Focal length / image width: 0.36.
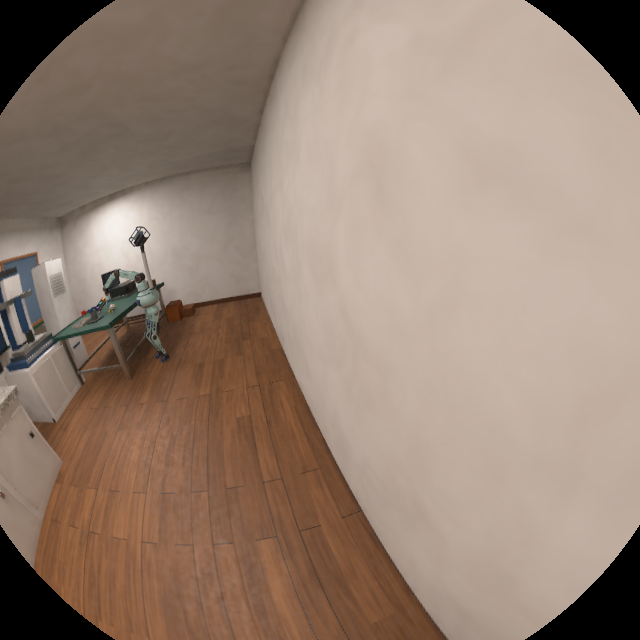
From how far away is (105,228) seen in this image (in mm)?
3266

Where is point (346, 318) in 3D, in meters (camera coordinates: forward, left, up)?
(0.848, -0.099, 0.006)

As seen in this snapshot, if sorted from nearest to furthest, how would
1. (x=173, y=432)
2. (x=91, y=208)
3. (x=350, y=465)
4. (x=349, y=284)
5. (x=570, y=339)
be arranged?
(x=570, y=339) < (x=349, y=284) < (x=350, y=465) < (x=173, y=432) < (x=91, y=208)

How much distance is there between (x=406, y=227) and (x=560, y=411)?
45.3 cm

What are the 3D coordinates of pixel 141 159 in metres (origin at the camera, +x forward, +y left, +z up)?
(2.235, 2.885, 2.594)

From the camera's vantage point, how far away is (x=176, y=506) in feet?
3.043

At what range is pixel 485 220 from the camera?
264 mm

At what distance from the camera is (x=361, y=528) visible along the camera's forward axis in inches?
35.26

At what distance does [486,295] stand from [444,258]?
0.359 feet

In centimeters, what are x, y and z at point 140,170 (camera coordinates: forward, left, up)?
(262.7, 328.8, 273.9)

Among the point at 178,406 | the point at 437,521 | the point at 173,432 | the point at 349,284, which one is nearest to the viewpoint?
the point at 437,521

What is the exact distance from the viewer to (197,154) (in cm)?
286.0

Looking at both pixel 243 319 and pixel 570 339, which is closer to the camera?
pixel 570 339

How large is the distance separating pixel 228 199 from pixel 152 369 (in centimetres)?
369.5

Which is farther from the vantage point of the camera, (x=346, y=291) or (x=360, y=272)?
(x=346, y=291)

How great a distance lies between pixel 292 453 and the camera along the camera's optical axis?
57.16 inches

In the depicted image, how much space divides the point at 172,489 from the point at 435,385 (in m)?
1.745

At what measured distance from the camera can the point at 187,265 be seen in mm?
4365

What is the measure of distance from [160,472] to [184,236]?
178.36 inches

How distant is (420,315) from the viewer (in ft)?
1.520

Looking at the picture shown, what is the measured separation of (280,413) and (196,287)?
399.1 centimetres

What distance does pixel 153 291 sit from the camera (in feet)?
7.458

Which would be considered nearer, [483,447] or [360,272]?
[483,447]
